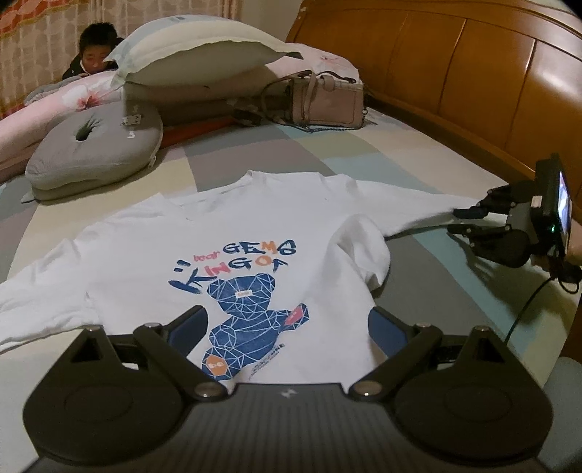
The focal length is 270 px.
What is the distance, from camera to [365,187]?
435 millimetres

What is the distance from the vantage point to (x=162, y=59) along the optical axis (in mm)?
397

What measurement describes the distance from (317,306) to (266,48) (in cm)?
58.9

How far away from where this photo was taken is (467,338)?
0.237ft

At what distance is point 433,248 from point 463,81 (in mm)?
643

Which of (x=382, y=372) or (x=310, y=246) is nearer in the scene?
(x=382, y=372)

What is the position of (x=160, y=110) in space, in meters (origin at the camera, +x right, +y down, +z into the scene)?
(-0.329, -0.352, 0.589)

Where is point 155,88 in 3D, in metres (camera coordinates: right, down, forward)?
(-0.327, -0.388, 0.531)

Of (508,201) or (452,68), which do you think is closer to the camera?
(508,201)

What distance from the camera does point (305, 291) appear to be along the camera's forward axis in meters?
0.267

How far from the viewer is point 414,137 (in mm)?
693

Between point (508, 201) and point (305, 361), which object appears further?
point (508, 201)

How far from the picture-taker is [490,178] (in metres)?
0.550

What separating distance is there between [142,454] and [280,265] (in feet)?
0.858

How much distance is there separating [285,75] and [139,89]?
409 mm

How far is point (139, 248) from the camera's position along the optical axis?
30.3 centimetres

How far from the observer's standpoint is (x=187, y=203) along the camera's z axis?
0.378m

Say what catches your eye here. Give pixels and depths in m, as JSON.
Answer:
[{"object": "grey cushion", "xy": [98, 145], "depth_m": 0.400}, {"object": "handbag", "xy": [327, 98], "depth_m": 0.641}, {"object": "patchwork bed sheet", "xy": [418, 276], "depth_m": 0.295}]
